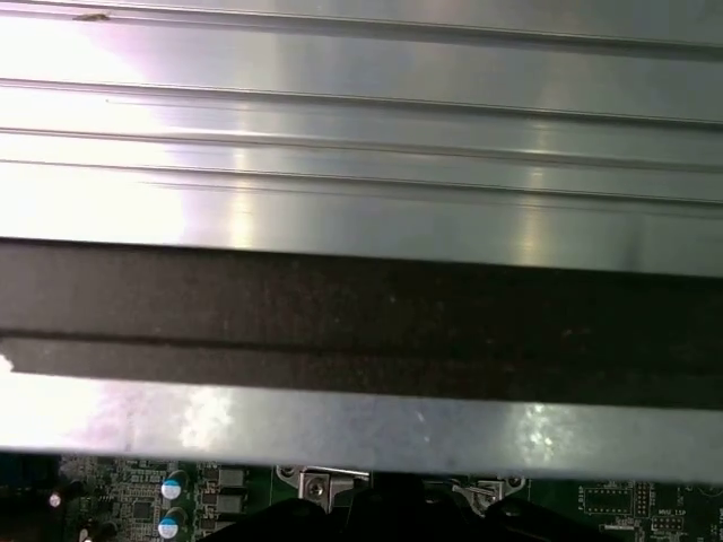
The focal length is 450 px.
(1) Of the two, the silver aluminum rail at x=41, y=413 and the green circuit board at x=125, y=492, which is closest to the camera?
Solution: The silver aluminum rail is nearer.
